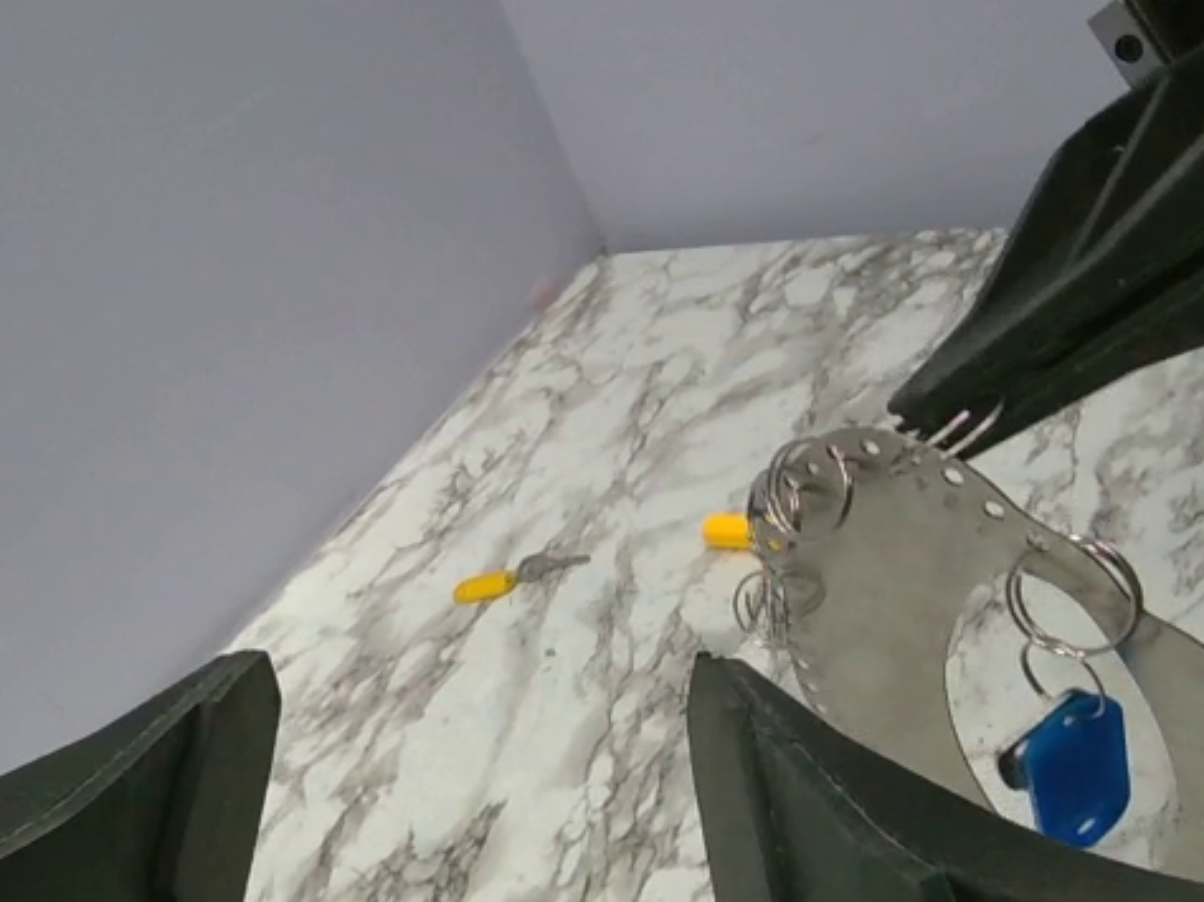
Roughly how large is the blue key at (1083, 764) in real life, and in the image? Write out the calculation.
Physical span ≈ 2.4 cm
Opposite edges: (1035, 813), (1121, 727)
Span in pixels = sqrt((1121 - 1035)^2 + (813 - 727)^2) = 122 px
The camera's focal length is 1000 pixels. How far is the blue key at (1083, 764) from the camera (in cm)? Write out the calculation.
Distance from the camera = focal length * physical span / span in pixels = 1000 * 2.4 / 122 = 19.7 cm
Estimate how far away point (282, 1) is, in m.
0.734
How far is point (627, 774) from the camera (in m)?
0.511
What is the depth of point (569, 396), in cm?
82.0
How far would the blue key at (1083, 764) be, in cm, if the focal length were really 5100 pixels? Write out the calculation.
Distance from the camera = focal length * physical span / span in pixels = 5100 * 2.4 / 122 = 100.3 cm
